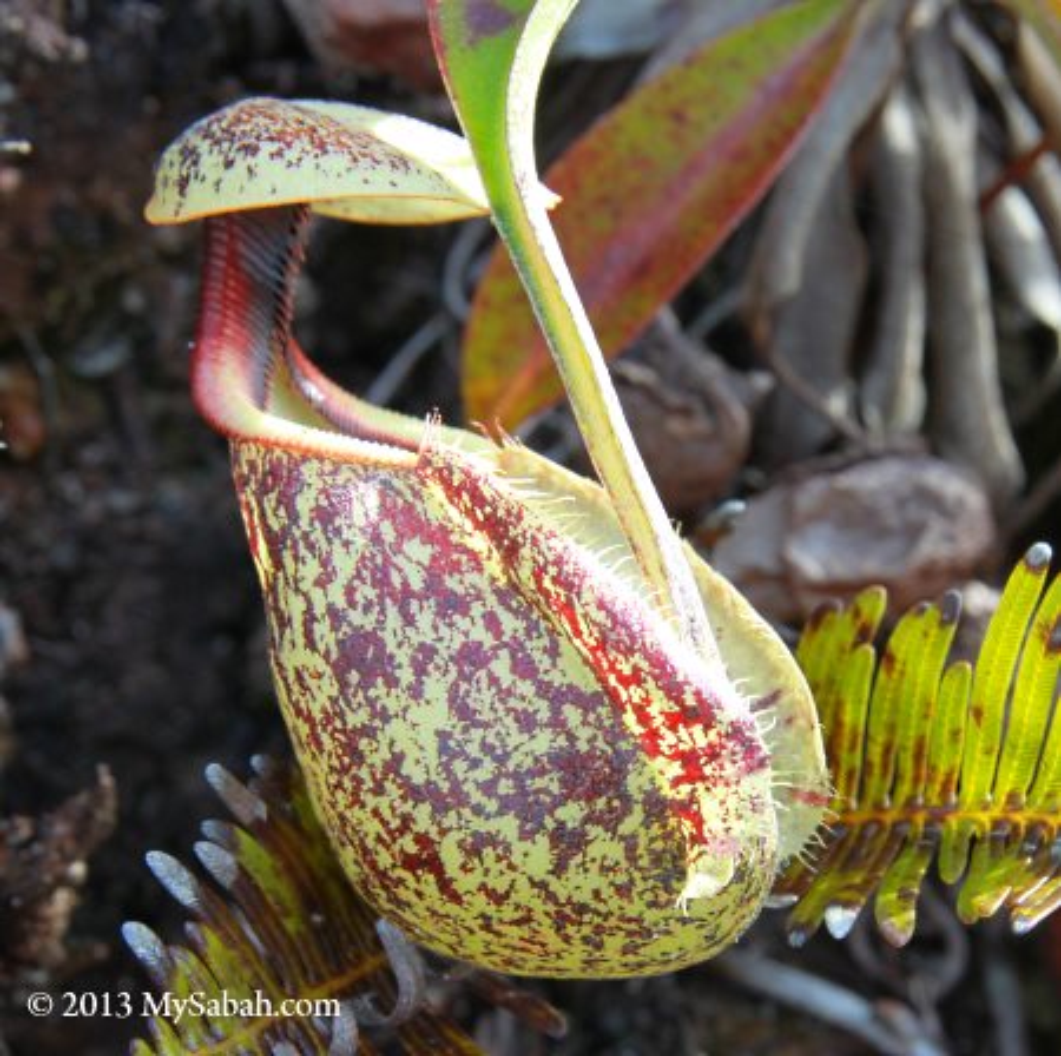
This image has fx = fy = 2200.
[request] How far away from the viewer does the pitcher mouth sit? A rough figure will do.
[reply] 28 cm
